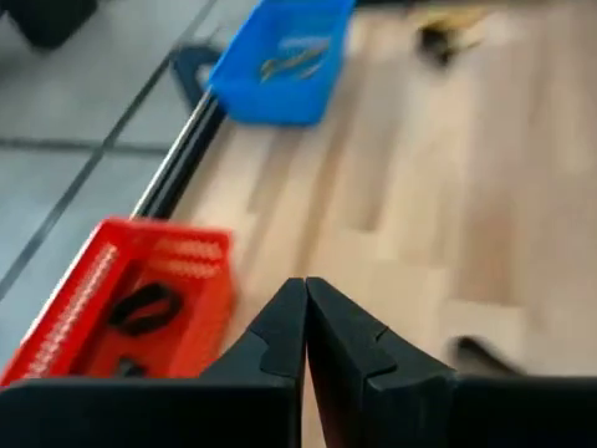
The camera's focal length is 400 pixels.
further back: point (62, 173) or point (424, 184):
point (62, 173)
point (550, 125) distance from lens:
0.334 metres
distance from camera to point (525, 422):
0.037 metres
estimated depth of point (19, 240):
1.659 metres
